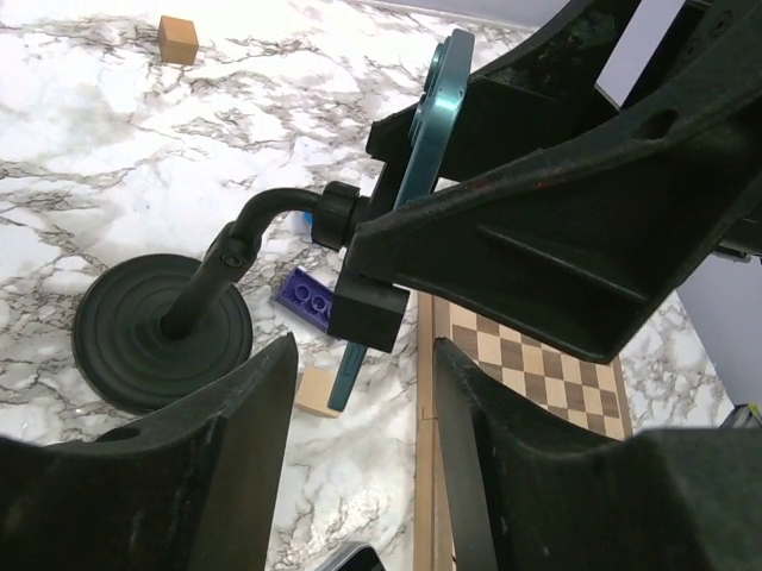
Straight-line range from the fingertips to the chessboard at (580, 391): 43 cm.
